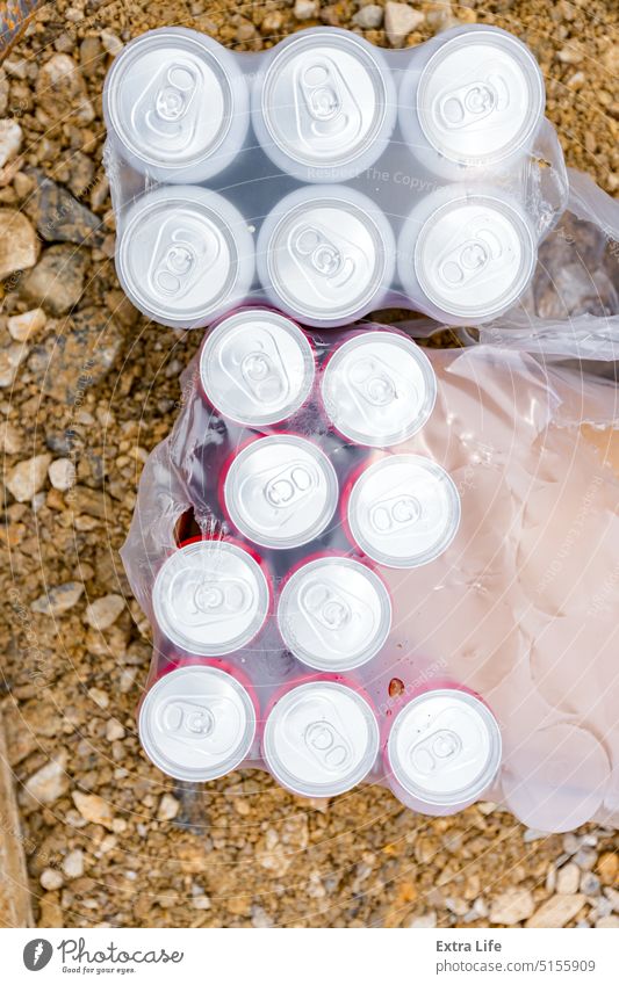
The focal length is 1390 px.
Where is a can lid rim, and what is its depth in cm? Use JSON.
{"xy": [129, 64], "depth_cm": 59.7}
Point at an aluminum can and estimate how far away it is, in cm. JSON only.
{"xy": [177, 106], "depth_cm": 59.0}
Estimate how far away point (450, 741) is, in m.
0.607
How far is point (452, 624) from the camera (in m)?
0.644
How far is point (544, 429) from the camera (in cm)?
64.2
